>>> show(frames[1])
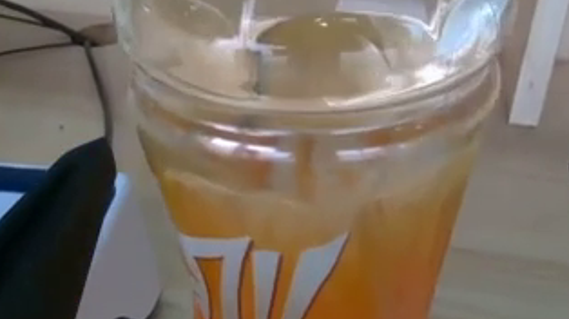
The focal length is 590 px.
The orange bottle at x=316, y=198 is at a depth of 85 millimetres.
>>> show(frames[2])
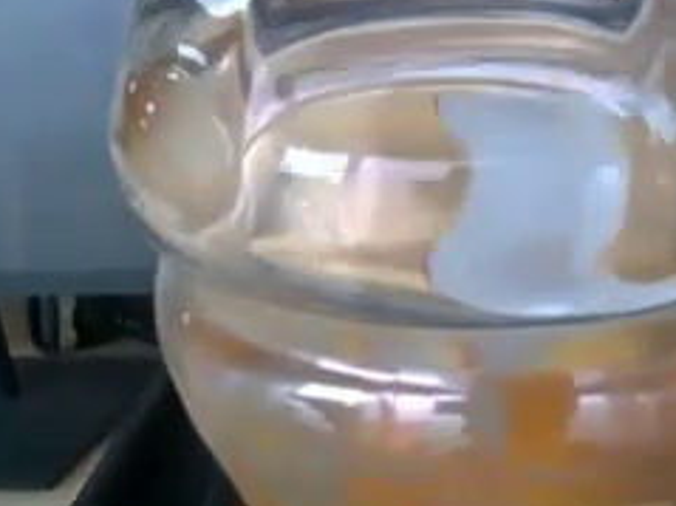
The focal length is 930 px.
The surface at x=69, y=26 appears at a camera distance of 608 millimetres.
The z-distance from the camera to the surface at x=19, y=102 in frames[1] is 430 millimetres.
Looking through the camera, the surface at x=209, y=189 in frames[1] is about 88 millimetres away.
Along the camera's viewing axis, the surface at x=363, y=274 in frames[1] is 98 millimetres out.
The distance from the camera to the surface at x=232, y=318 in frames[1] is 109 millimetres.
